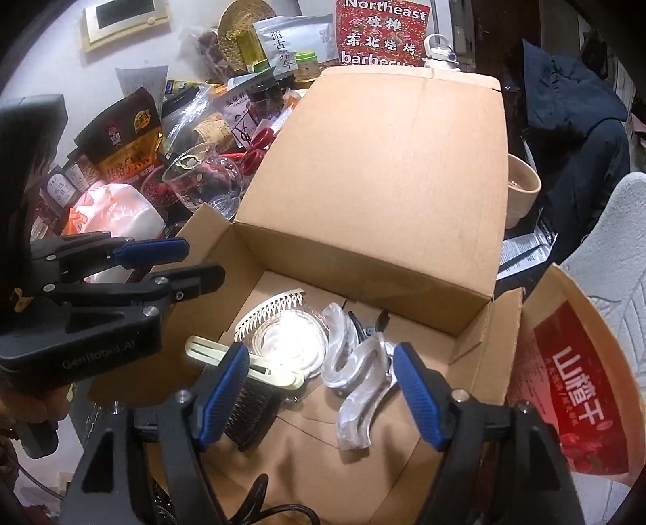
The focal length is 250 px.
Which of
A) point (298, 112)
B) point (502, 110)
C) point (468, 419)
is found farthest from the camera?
point (298, 112)

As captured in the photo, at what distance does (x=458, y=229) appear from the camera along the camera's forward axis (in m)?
0.140

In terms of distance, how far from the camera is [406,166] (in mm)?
156

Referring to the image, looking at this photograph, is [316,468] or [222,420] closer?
[222,420]

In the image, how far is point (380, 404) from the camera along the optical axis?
0.181 meters

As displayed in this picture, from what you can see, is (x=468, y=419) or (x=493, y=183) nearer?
(x=468, y=419)

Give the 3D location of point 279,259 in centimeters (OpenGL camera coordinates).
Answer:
(-4.0, 1.3, -21.5)

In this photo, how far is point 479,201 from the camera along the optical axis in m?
0.135

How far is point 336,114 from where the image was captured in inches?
7.17

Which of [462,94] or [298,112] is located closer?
[462,94]

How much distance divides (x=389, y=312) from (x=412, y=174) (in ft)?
0.378

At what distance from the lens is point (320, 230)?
166 millimetres

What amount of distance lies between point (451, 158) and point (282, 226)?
13.3cm

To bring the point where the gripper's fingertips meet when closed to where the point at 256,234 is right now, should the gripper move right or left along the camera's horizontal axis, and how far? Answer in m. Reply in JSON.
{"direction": "left", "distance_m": 0.056}

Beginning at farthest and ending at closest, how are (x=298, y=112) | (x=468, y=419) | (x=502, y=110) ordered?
(x=298, y=112) > (x=502, y=110) > (x=468, y=419)

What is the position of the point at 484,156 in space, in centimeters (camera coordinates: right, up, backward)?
(11.5, 8.5, -13.4)

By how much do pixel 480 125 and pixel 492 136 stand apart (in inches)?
0.54

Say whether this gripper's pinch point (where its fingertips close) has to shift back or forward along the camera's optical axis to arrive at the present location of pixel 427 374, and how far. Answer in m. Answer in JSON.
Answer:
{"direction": "back", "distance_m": 0.043}

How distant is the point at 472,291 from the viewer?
130 mm

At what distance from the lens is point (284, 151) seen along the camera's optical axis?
0.191m

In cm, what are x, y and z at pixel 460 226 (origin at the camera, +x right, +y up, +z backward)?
(8.8, 3.0, -13.9)

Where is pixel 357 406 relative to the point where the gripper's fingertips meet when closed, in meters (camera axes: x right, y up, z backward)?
(0.023, -0.059, -0.030)

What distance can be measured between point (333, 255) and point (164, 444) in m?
0.147

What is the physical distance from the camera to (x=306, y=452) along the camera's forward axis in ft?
0.582

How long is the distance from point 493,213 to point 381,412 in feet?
0.574

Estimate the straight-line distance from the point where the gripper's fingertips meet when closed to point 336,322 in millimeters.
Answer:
69

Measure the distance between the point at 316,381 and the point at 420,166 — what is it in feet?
0.628
